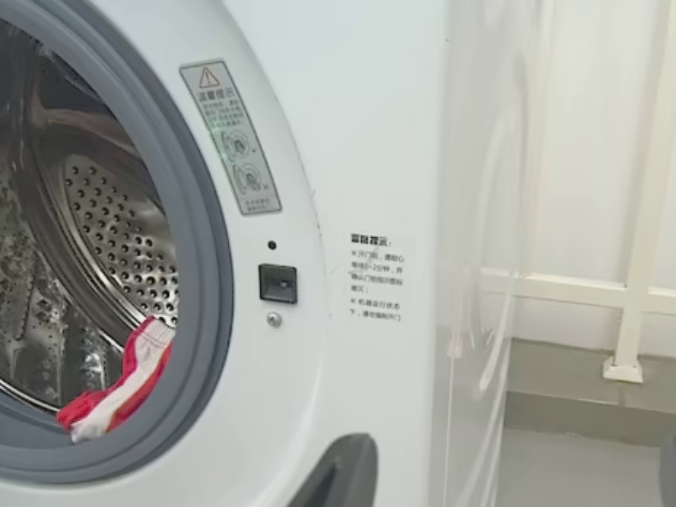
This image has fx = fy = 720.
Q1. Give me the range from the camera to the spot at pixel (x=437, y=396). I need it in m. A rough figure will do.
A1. 0.41

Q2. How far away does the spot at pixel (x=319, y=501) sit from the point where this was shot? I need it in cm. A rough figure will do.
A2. 9

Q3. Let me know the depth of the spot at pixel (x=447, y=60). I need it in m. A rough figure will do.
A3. 0.36

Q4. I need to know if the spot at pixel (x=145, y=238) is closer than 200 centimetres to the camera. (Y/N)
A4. Y.

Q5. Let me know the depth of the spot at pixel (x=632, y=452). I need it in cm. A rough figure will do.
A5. 113

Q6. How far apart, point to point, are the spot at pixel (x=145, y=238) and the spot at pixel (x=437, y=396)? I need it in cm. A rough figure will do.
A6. 56

